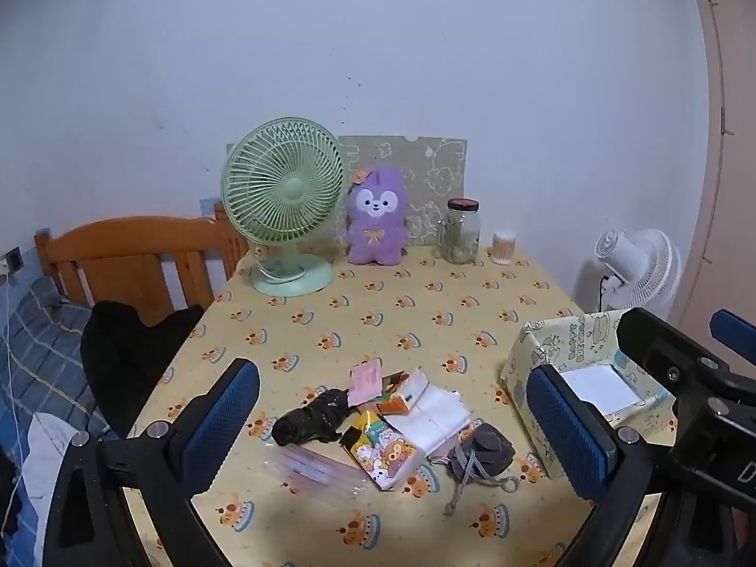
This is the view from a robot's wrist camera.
Operator: If the picture loses rows of pixels from its top, does the green desk fan outlast the pink packet at (x=365, y=377)?
Robot: no
Operator: If you read the photo like a line of English text, does the wooden bed headboard at (x=119, y=254) come after or before the middle?
Robot: before
Operator: If tape were laid horizontally from the left edge of the picture, which would it reach using less tape, the grey drawstring pouch or the pink packet at (x=365, y=377)?
Robot: the pink packet
Operator: Along the image's horizontal, which way should someone push the pink packet at (x=365, y=377) to move it toward the grey drawstring pouch, right or left?
Robot: right
Operator: If a fog effect that thickens with distance were added to this image, which of the green desk fan or the grey drawstring pouch would look more washed out?
Robot: the green desk fan
Operator: Suppose the wrist-camera picture is spun 180 degrees. Of the grey drawstring pouch or the green desk fan, which ends up closer to the image's top?
Robot: the grey drawstring pouch
